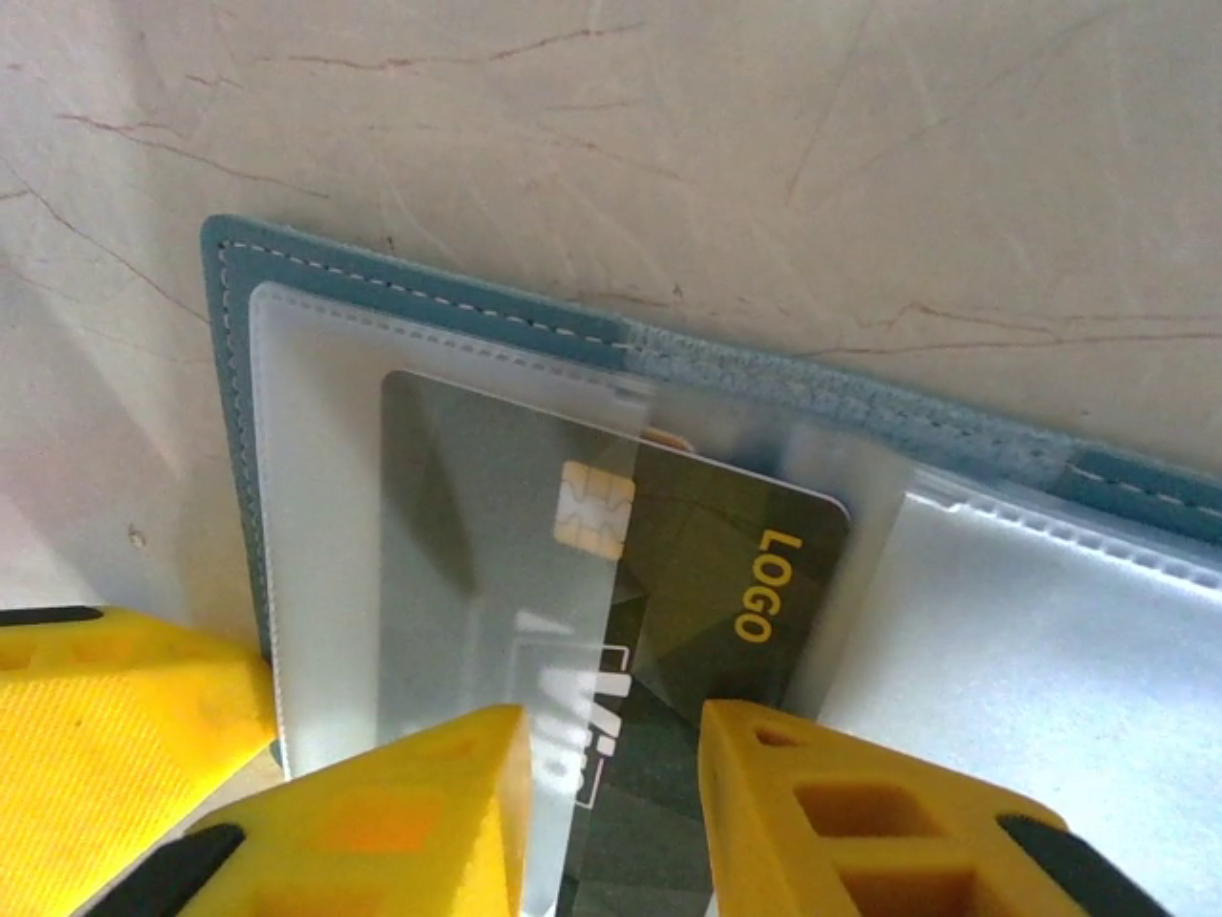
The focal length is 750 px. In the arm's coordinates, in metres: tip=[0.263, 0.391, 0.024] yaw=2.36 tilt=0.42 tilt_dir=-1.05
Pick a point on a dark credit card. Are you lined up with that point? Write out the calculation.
Dark credit card: at (724, 556)
Where the gripper would land: (629, 719)
Error right in the picture ~ 0.011 m
Error up in the picture ~ 0.027 m
Picture right, in the arm's axes = (cos(yaw), sin(yaw)) = (cos(2.36), sin(2.36)) = (-0.710, 0.704)
Picture up, in the arm's axes = (-sin(yaw), cos(yaw)) = (-0.704, -0.710)
Move = error right * picture right + error up * picture up = 0.011 * (-0.710, 0.704) + 0.027 * (-0.704, -0.710) = (-0.027, -0.011) m
New position = tip + move = (0.263, 0.391) + (-0.027, -0.011) = (0.236, 0.380) m
Distance to move = sqrt((-0.027)**2 + (-0.011)**2) = 0.029 m
Lined up (within 0.02 m)? 0.029 >= 0.02, so no
